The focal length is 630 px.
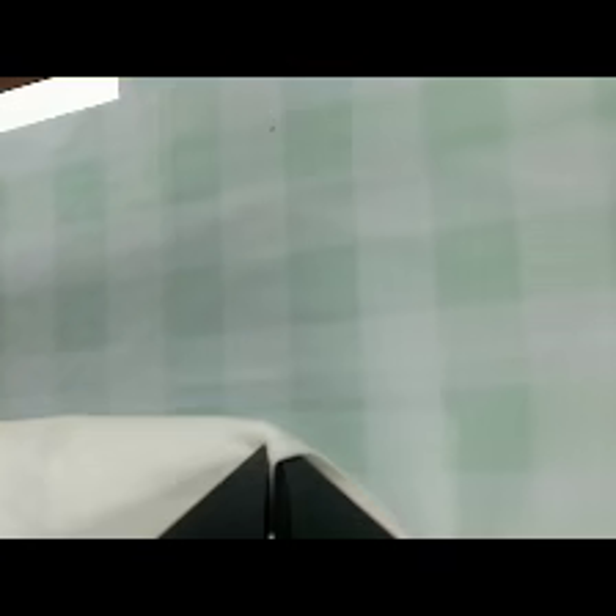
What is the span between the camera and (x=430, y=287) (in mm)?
313

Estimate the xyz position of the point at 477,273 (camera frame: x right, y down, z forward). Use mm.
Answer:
(102, -34, 306)

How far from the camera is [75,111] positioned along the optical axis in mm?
404

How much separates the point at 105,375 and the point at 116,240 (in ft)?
0.268

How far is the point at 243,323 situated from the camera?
34.8cm

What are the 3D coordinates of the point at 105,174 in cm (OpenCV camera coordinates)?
(-10.0, -10.4, 39.1)

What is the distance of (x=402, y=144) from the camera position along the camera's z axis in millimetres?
326

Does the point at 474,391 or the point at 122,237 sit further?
the point at 122,237

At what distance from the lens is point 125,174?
38.5cm

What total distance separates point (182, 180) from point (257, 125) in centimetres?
5.4

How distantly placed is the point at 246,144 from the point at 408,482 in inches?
8.06

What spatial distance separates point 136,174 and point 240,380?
0.144m

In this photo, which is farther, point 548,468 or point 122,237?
point 122,237

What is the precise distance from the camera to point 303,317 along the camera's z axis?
336 millimetres

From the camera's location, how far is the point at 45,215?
0.404 metres

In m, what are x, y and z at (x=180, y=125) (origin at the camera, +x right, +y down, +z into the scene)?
(-0.052, -0.129, 0.375)

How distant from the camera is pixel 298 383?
333 millimetres

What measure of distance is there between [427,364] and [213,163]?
0.168 metres

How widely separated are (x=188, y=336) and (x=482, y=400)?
16.1 cm

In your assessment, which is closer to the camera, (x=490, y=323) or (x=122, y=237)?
(x=490, y=323)

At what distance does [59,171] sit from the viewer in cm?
40.3
